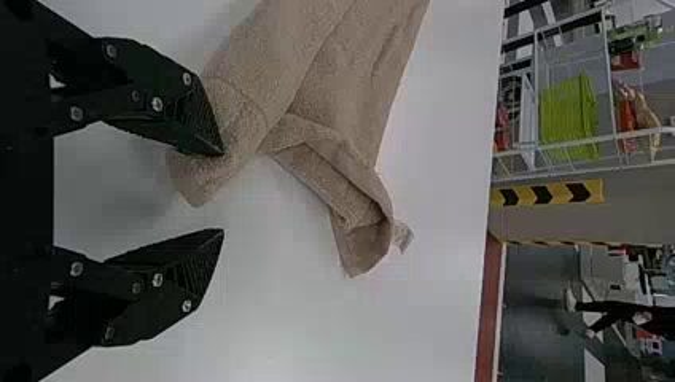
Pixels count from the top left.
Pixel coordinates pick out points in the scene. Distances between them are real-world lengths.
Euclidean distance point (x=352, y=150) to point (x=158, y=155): 13.8 cm
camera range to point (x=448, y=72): 51.1 cm
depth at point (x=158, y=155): 20.1 cm
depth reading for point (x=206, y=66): 22.5 cm
